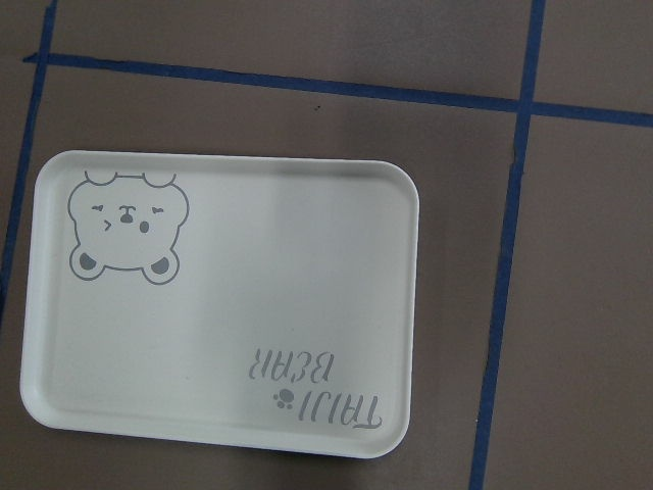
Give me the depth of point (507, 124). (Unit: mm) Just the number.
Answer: 367
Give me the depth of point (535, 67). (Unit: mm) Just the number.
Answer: 367
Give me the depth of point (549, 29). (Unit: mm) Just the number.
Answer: 368
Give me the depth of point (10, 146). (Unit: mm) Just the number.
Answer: 402
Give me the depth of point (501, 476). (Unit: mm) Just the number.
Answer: 353
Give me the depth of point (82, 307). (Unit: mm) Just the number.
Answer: 386
